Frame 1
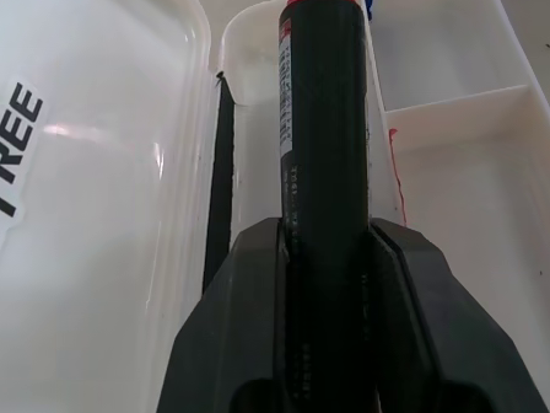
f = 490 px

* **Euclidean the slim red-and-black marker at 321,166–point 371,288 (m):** 0.025
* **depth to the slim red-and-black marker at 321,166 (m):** 0.093
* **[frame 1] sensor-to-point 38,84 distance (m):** 0.122
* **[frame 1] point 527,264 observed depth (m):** 0.118
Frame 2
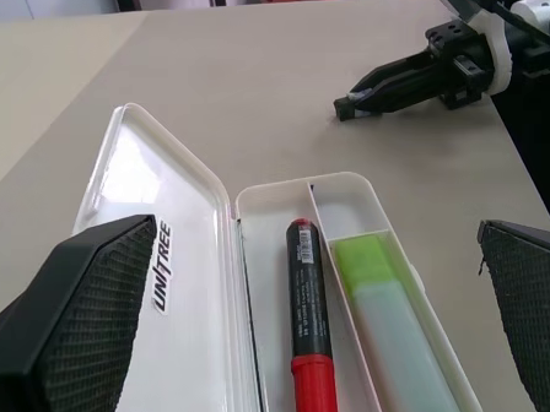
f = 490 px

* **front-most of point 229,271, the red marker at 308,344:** red marker at 308,344
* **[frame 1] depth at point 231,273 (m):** 0.075
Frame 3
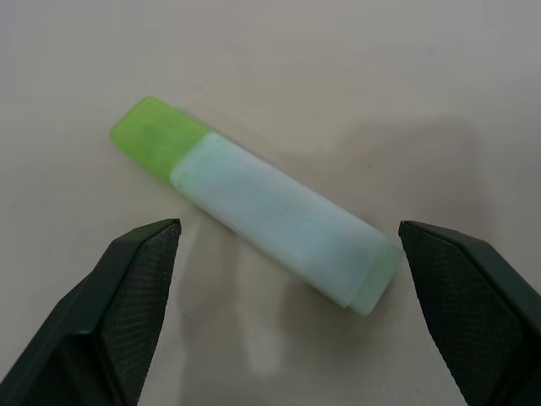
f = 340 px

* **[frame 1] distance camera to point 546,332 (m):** 0.108
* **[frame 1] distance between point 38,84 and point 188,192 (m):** 0.046
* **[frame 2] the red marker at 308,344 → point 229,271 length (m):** 0.062
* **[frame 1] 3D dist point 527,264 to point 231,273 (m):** 0.082
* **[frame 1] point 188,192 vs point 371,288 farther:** point 188,192
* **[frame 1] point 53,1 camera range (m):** 0.134
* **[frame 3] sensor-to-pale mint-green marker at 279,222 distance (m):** 0.102
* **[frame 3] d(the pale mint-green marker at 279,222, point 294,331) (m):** 0.034
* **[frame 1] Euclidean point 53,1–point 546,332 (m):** 0.152
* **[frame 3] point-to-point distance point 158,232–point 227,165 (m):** 0.036
